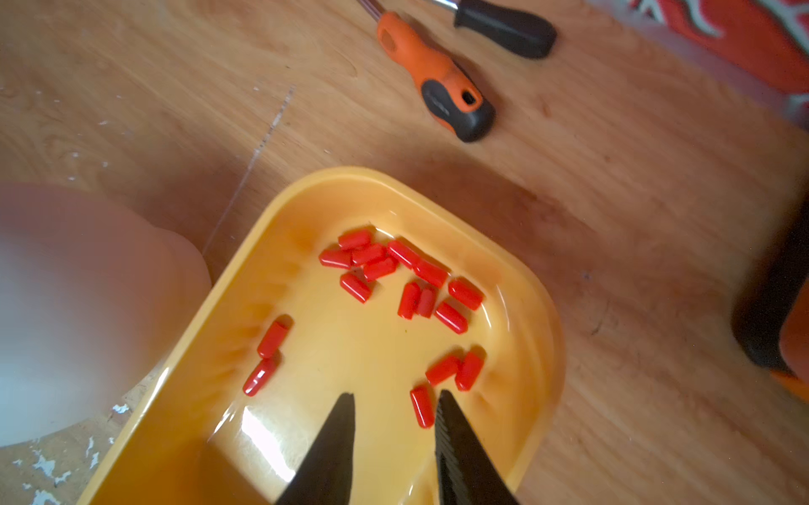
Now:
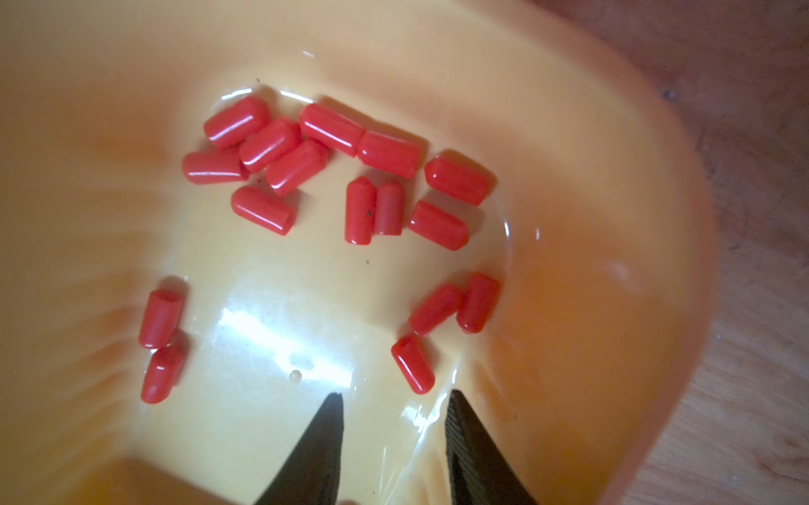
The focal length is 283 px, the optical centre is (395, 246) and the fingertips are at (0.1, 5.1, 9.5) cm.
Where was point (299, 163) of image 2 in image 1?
[383, 267]
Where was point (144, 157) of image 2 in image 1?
[306, 248]
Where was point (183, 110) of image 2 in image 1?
[329, 229]
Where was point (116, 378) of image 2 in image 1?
[232, 373]
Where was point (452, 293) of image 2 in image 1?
[454, 361]
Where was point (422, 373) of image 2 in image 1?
[427, 413]
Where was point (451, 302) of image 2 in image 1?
[453, 367]
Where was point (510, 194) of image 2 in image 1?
[493, 307]
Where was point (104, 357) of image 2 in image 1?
[233, 356]
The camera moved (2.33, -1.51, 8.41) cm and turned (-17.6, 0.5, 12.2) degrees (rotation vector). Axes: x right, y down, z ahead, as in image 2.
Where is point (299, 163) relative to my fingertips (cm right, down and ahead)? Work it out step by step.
Match in image 1: (383, 267)
Lens distortion: small
Without the rotation = (383, 267) rotated by (17.6, -0.5, -12.2) degrees = (376, 182)
Shift in x = 376 − 299 = 77 px
Pixels from centre = 376 − 395 = -19 px
Depth = (focal length × move right − pixels from centre × move ahead) ÷ shift = (283 × 2.33 − (-19) × 8.41) ÷ 77 = (659.39 − (-159.79)) ÷ 77 = 819.18 ÷ 77 = 10.6 cm
Right of the camera ≈ -3.6 cm
Down from the camera ≈ -2.9 cm
Offset = (right, down, depth) − fingertips = (-3.6, -2.9, 10.6) − (0.1, 5.1, 9.5) = (-3.7, -8.0, 1.1) cm
Would the fingertips close on that exact spot? no
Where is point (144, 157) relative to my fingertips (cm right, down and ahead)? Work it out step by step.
Match in image 1: (306, 248)
Lens distortion: small
Without the rotation = (306, 248) rotated by (17.6, -0.5, -12.2) degrees = (293, 179)
Shift in x = 293 − 144 = 149 px
Pixels from centre = 293 − 395 = -102 px
Depth = (focal length × move right − pixels from centre × move ahead) ÷ shift = (283 × 2.33 − (-102) × 8.41) ÷ 149 = (659.39 − (-857.82)) ÷ 149 = 1517.21 ÷ 149 = 10.2 cm
Right of the camera ≈ -9.1 cm
Down from the camera ≈ -3.0 cm
Offset = (right, down, depth) − fingertips = (-9.1, -3.0, 10.2) − (0.1, 5.1, 9.5) = (-9.2, -8.1, 0.7) cm
Would the fingertips close on that exact spot? no
